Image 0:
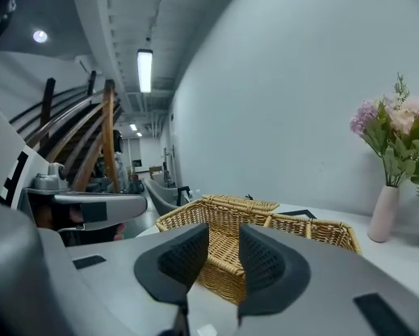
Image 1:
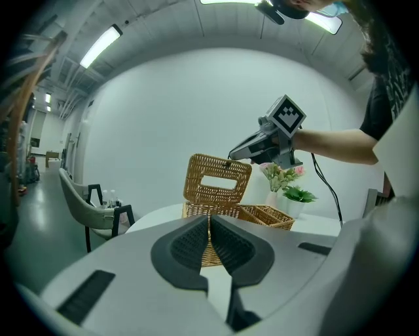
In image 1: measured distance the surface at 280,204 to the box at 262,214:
35.0 cm
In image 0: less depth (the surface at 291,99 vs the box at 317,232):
the box at 317,232
